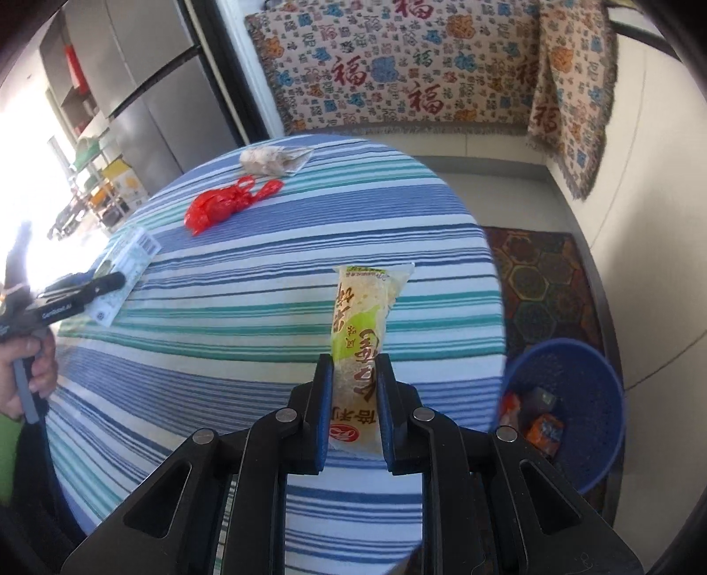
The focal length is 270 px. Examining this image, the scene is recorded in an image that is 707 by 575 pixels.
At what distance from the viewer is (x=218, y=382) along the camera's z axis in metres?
0.182

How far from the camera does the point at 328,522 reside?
117 mm

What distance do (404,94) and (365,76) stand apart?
0.145 meters

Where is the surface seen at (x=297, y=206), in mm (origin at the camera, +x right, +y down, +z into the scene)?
(-58, -94, 285)

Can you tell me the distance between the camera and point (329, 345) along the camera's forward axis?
0.180 m

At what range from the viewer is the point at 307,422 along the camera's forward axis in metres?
0.077

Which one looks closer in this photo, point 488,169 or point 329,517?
point 329,517

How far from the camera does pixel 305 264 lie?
0.232 meters

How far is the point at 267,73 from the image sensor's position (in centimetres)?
72.3

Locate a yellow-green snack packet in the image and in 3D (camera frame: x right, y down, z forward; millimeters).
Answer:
[360,327], at (4, 15, 117)

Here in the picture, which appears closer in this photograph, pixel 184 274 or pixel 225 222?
pixel 184 274

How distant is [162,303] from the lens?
0.802ft

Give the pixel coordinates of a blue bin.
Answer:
(592, 363)

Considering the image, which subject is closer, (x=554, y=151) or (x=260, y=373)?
(x=260, y=373)

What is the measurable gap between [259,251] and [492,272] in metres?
0.210

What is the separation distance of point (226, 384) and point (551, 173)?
3.767ft

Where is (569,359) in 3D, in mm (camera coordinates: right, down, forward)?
(371, 114, 344)

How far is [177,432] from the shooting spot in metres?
0.161

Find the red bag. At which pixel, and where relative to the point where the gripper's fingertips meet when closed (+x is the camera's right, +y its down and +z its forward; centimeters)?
(211,210), offset (-16.3, -13.1, 15.0)

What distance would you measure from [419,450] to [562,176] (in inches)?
39.96
